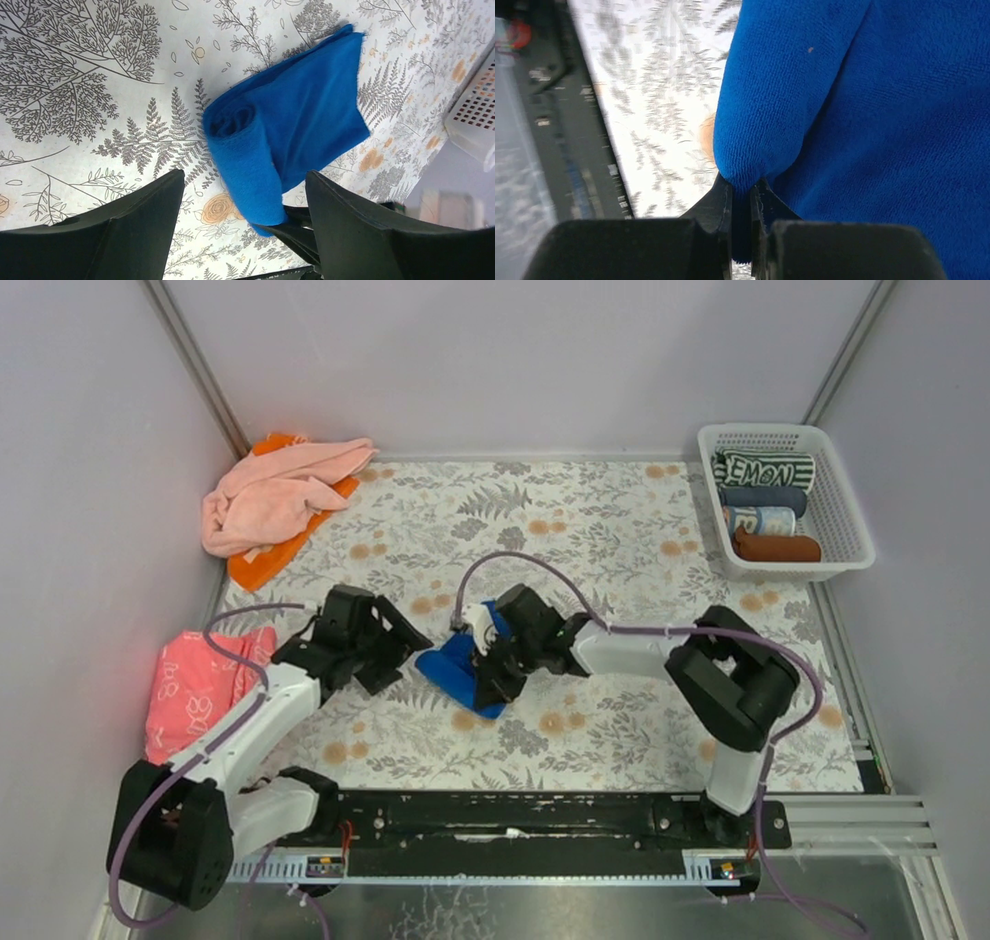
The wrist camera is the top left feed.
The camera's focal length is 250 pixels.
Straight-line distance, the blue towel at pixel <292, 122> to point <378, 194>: 404 millimeters.
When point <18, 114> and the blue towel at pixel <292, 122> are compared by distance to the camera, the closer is point <18, 114>.
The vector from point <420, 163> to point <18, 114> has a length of 743 millimeters.
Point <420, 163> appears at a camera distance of 622 millimeters.
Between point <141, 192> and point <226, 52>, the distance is 126 millimeters.
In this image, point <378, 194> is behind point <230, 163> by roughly 349 millimeters.
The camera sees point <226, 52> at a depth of 190 millimeters.
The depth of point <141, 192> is 105 millimeters.
